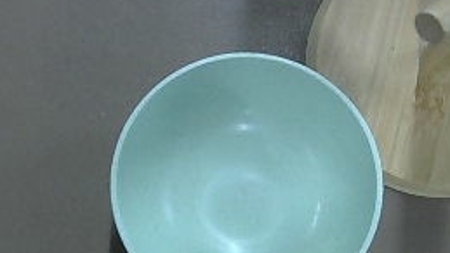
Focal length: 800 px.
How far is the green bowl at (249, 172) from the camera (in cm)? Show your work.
Real size ~ 13.3 cm
Opposite edges: (112, 187), (381, 187)
Size in pixels = 381 - 112 = 269 px
Depth = focal length * real size / size in pixels = 800 * 13.3 / 269 = 39.6 cm
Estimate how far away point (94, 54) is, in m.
0.464
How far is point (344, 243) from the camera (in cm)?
40.2
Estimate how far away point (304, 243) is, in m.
0.424
